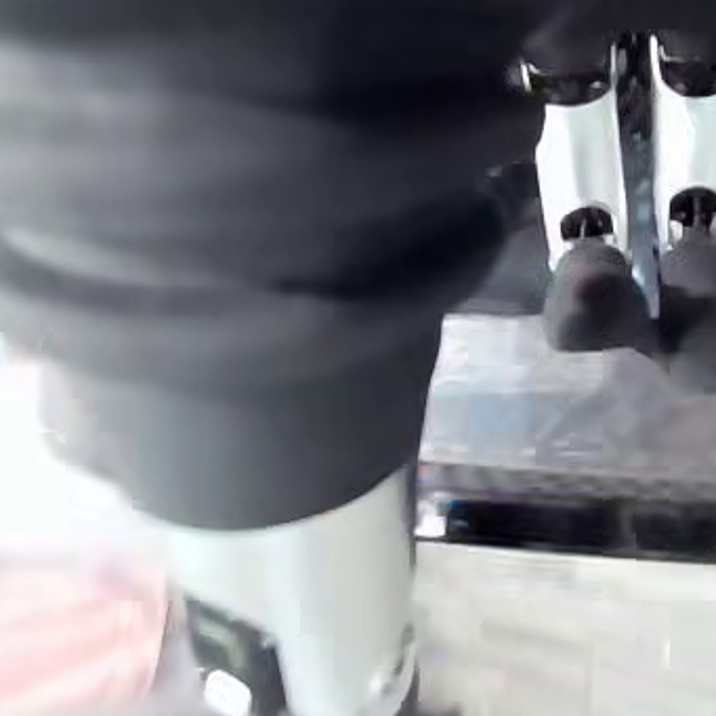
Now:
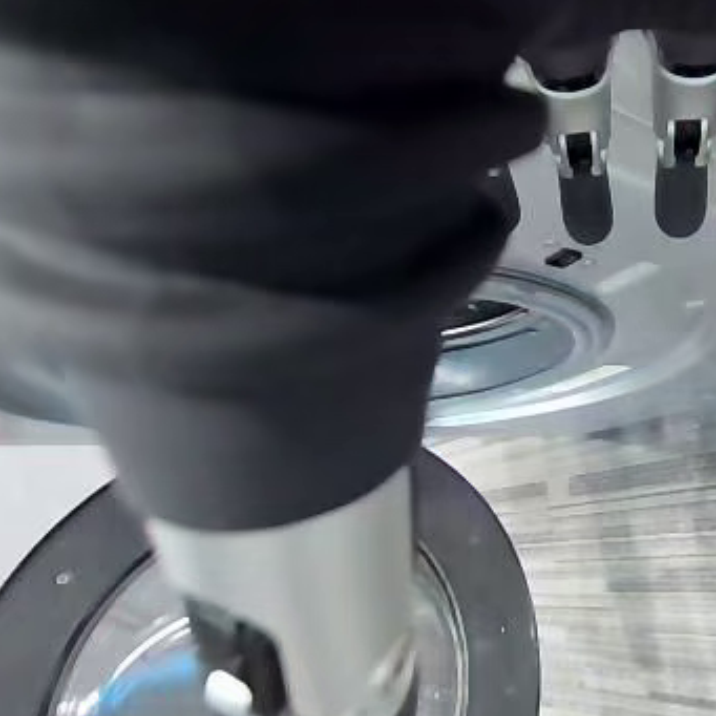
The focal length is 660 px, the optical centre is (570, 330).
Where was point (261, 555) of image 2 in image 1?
on the gripper
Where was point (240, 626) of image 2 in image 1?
on the gripper
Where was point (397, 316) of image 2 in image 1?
on the gripper
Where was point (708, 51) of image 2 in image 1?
on the gripper
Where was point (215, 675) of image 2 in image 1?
on the gripper
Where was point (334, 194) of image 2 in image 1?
on the gripper
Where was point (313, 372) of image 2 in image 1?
on the gripper
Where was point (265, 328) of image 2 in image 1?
on the gripper
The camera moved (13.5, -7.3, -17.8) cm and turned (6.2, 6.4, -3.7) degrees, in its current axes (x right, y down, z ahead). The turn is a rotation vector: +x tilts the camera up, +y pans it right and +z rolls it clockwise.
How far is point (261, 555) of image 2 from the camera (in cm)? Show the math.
Match in image 1: it moves with the camera, so can't triangulate
Depth by eye ≈ 7.0 cm
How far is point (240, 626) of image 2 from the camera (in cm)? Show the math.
Match in image 1: it moves with the camera, so can't triangulate
Depth by eye ≈ 7.4 cm
